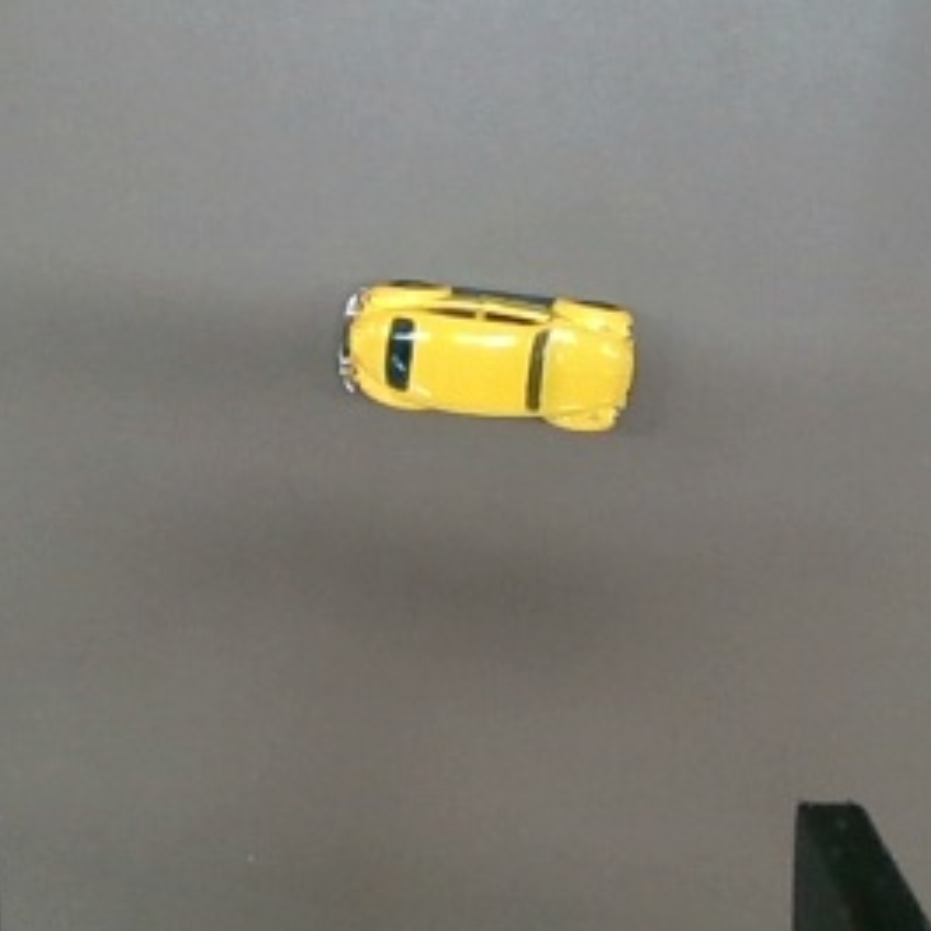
Check the length of the car near column 484, row 355.
a: 10.6 cm
b: 22.6 cm
c: 48.1 cm
d: 5.0 cm
a
Could you tell me whether the car near column 484, row 355 would fit into a gap 10 cm wide?
a: No
b: Yes
b
